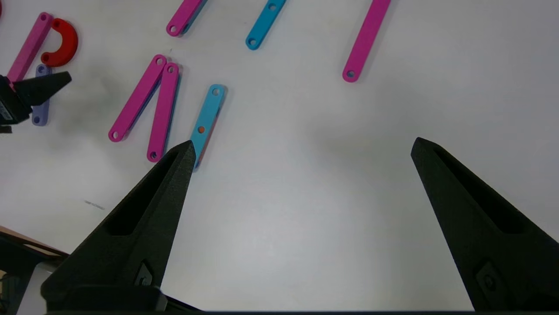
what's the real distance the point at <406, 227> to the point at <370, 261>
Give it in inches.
2.2
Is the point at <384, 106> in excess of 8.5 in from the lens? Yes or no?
Yes
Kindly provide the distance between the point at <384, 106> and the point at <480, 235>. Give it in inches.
10.8
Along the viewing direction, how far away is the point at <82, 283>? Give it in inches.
2.7
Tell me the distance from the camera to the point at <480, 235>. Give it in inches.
3.2
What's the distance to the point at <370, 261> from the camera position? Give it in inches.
12.7
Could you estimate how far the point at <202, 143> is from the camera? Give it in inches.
13.8
